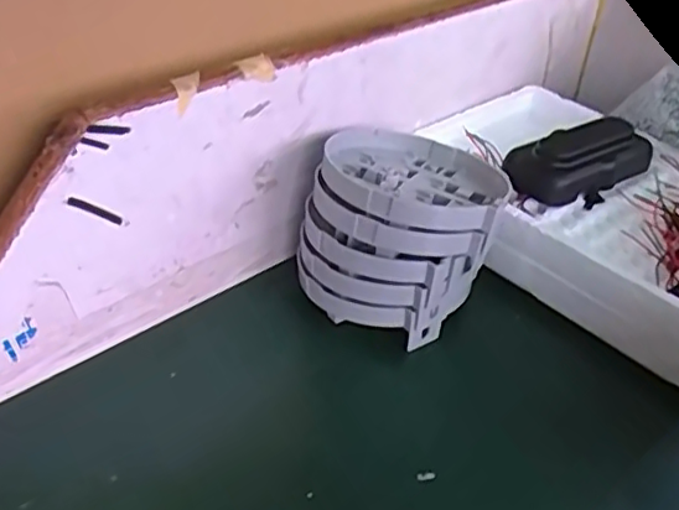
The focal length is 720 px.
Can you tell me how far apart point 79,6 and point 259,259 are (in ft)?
0.68

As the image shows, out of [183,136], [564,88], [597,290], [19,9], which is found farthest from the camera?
[564,88]

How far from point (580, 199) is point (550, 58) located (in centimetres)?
18.0

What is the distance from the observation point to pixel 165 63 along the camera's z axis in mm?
389

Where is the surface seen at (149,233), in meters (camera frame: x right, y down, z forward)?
(-0.100, -0.011, 0.377)

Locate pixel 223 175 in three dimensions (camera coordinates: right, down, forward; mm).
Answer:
(-64, -44, 394)

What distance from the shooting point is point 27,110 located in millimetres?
331

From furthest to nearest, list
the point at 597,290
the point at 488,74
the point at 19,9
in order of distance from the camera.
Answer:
the point at 488,74
the point at 597,290
the point at 19,9

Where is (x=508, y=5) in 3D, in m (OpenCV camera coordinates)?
(0.120, -0.178, 0.510)

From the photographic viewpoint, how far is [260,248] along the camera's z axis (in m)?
0.44

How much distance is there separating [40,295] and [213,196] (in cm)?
10.4

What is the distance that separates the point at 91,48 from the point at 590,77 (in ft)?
1.57

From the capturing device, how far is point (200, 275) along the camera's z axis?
1.370ft

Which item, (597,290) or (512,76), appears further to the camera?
(512,76)

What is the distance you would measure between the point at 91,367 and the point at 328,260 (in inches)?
5.56

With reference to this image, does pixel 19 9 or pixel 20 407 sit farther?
pixel 20 407

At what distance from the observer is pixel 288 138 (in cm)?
41.8

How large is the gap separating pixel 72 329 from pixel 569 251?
275 millimetres

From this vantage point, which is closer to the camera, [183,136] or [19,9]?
[19,9]

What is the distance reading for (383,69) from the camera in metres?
0.45

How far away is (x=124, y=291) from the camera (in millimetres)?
383

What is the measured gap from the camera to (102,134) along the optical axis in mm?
326

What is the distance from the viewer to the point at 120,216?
358 mm
